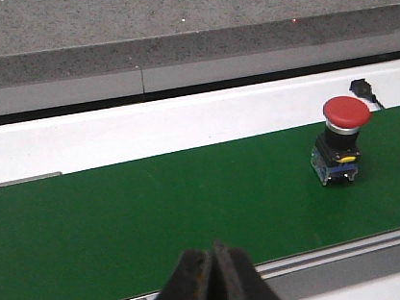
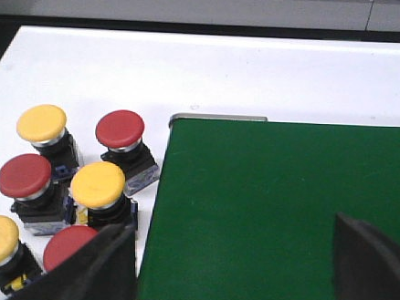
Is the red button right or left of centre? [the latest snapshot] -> Left
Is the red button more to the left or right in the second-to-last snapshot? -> Right
